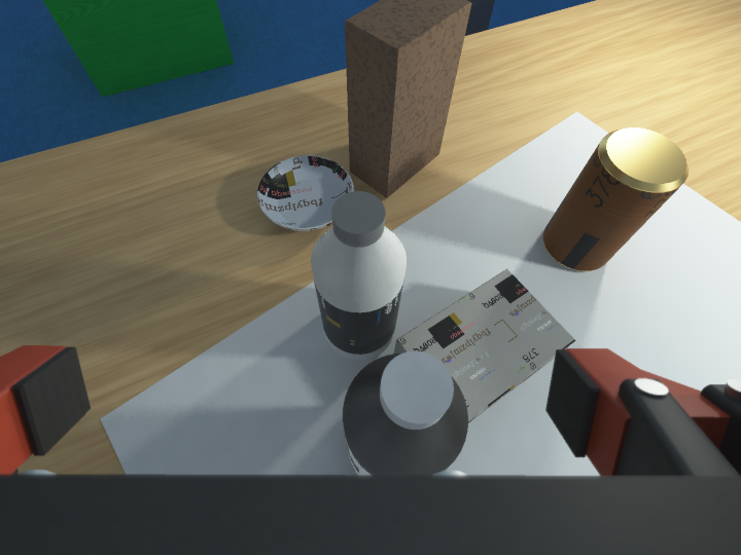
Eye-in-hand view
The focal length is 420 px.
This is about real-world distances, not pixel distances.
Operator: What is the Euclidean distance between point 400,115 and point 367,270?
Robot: 17.9 centimetres.
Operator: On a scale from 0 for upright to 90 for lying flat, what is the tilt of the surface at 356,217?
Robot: 90 degrees.
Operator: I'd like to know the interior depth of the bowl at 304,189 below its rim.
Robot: 1.8 centimetres.
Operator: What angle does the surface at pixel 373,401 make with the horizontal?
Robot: 61 degrees.
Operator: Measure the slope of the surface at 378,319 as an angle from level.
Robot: 90 degrees.
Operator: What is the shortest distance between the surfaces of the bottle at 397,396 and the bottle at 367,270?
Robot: 4.0 centimetres.
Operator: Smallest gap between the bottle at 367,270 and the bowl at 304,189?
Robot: 6.7 centimetres.
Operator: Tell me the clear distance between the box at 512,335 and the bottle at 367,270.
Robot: 1.1 centimetres.
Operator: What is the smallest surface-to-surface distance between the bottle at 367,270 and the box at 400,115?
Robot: 11.7 centimetres.
